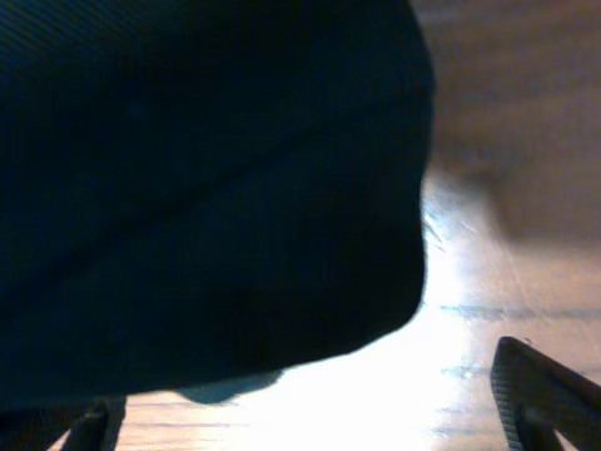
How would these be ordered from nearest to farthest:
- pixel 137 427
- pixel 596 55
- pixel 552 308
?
pixel 596 55
pixel 552 308
pixel 137 427

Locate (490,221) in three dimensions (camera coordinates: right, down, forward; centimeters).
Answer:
(5.7, -0.1, 12.0)

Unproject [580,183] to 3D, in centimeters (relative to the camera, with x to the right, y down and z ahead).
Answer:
(7.8, -1.2, 11.1)

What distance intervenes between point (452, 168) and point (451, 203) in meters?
0.011

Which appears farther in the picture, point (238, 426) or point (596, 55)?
point (238, 426)

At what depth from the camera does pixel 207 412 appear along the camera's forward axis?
0.176 metres

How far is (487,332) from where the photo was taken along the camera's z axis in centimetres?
13.2

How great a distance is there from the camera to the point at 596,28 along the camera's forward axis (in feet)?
0.322

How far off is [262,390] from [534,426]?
112 mm

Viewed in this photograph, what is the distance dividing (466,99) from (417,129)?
0.015 metres

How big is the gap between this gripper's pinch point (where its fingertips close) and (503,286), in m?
0.071

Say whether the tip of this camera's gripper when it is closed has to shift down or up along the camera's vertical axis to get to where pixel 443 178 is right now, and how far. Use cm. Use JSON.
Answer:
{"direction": "up", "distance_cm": 4.8}

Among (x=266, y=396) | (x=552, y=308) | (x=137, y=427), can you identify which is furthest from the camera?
(x=137, y=427)

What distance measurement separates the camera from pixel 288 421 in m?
0.166

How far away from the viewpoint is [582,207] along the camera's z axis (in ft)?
0.369

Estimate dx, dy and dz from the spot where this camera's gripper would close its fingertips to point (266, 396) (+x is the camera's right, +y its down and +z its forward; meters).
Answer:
(-0.015, 0.035, 0.070)

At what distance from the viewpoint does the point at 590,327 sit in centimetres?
12.4

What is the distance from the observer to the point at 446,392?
14.4cm

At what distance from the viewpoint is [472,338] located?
0.440 feet

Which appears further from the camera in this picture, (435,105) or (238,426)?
(238,426)

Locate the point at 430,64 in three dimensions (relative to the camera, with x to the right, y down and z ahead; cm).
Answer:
(3.5, -4.4, 10.9)

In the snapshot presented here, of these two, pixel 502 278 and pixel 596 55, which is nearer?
pixel 596 55

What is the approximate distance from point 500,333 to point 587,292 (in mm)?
28

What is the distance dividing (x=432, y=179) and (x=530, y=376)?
6.1 cm

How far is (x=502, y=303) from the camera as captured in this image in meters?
0.128

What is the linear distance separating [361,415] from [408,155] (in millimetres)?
101

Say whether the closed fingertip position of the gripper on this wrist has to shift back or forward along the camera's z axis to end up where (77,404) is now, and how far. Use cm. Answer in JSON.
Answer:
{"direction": "back", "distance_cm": 1.9}
